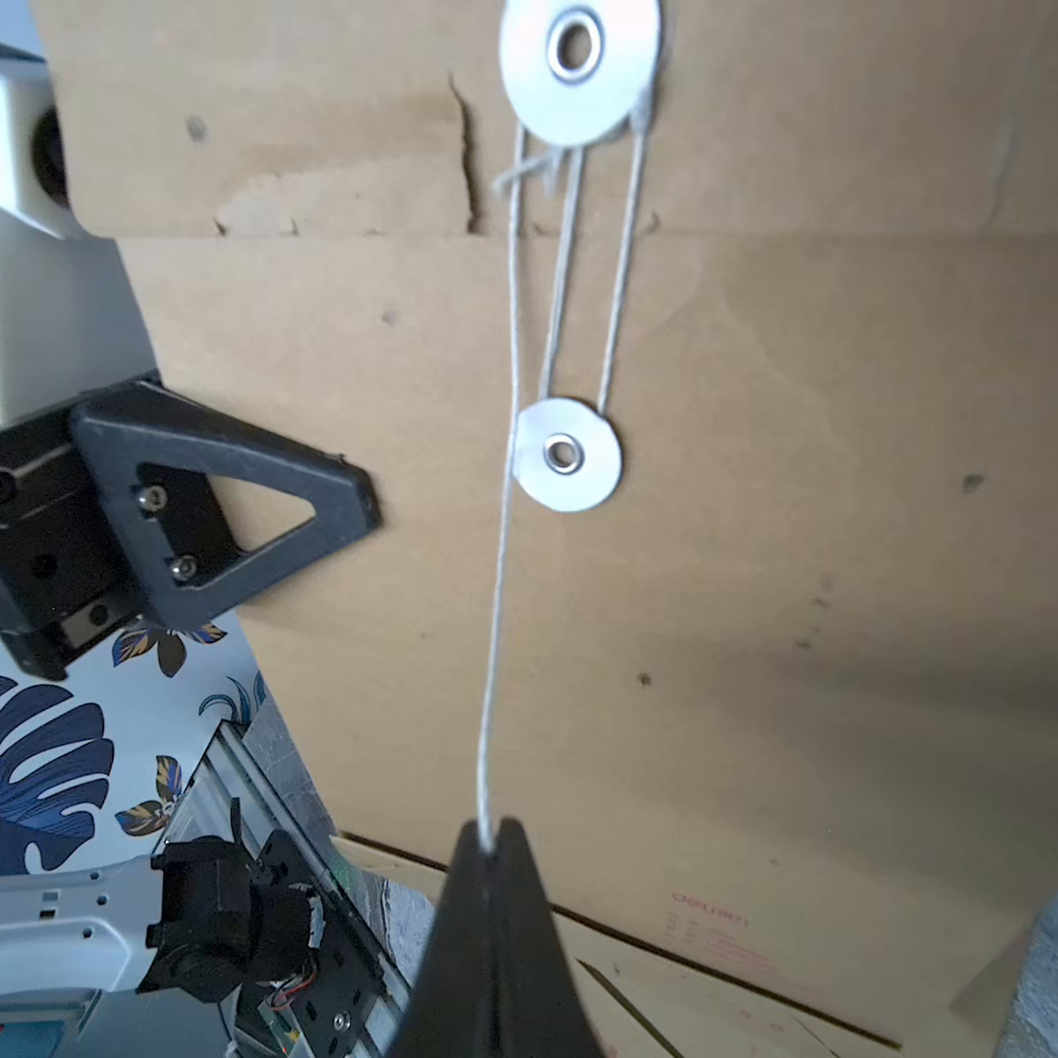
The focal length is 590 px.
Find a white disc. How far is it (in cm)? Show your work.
Position in the image: (572, 100)
Edge pixels: (502, 73), (654, 73)
Size in the image = 654 - 502 = 152 px
Physical size: about 2.3 cm
Distance = focal length * physical size / size in the image = 590 * 2.3 / 152 = 8.9 cm
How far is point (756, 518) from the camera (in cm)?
11.4
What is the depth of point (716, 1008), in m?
0.238
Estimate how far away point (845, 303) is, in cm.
8.9
